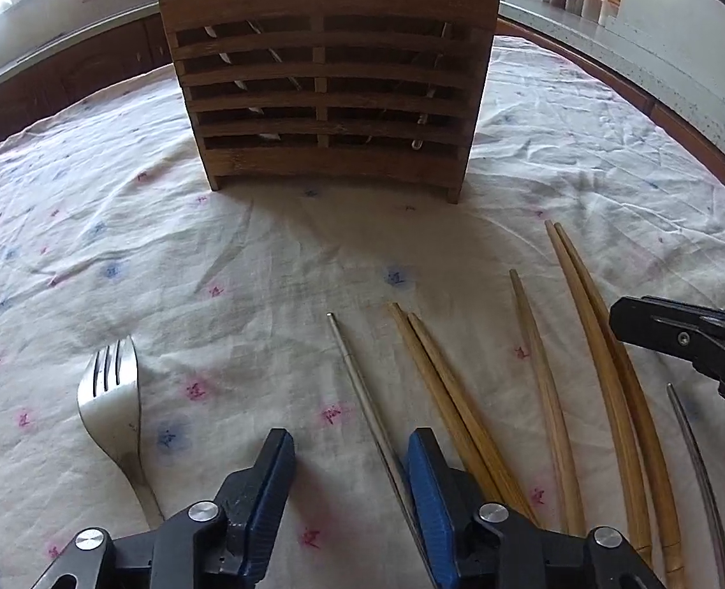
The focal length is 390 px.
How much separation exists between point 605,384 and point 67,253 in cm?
27.6

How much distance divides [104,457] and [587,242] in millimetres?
247

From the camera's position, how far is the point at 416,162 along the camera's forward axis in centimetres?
19.0

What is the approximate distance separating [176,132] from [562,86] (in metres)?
0.400

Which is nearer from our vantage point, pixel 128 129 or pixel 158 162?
pixel 158 162

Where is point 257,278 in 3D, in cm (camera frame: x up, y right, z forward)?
(0.7, -4.5, 16.5)

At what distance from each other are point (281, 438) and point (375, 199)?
0.439 feet

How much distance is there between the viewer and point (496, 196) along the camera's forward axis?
210 millimetres

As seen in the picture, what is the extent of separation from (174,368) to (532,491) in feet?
0.449

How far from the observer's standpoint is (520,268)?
17.5 cm

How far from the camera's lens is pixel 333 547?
3.92 inches

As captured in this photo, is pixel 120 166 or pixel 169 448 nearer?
pixel 169 448

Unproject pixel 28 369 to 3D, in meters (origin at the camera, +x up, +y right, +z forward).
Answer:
(-0.029, -0.154, 0.131)

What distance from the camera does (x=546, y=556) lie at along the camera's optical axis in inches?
2.47

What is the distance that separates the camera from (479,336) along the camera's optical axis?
0.490 ft

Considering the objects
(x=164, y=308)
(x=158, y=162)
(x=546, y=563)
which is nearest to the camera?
(x=546, y=563)

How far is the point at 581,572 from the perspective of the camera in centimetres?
5.8

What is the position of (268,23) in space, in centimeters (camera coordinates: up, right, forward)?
(11.9, -3.8, 13.8)

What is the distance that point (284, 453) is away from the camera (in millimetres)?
105

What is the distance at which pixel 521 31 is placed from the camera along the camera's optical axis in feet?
1.809

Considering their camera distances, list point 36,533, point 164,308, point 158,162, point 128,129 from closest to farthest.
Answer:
point 36,533, point 164,308, point 158,162, point 128,129

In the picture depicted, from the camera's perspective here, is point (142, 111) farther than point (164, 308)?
Yes

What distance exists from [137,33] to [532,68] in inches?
40.28
